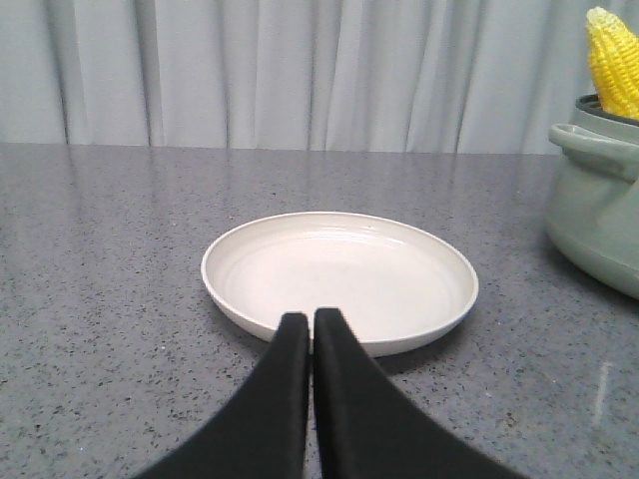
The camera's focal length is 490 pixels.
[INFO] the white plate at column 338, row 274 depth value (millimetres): 390
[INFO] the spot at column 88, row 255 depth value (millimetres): 422
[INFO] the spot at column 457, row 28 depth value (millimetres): 747
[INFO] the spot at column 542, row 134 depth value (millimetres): 813
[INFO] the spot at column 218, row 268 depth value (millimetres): 367
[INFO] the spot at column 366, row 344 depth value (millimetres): 273
